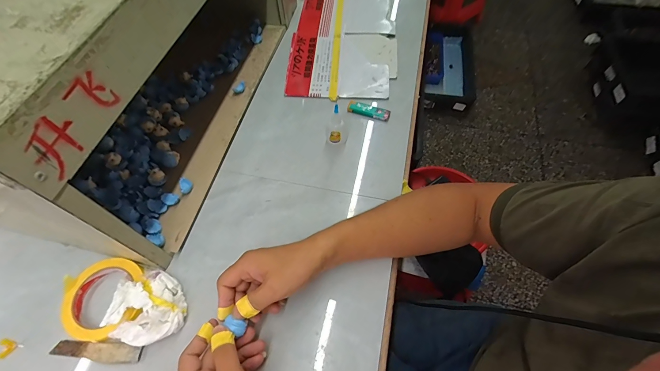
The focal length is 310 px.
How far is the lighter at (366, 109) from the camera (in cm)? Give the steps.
Edges: (348, 105), (389, 116)
Physical size ≈ 8.1 cm
Size in pixels = sqrt((389 - 348)^2 + (116 - 105)^2) = 42 px
Depth = focal length * physical size / size in pixels = 310 * 8.1 / 42 = 59.8 cm
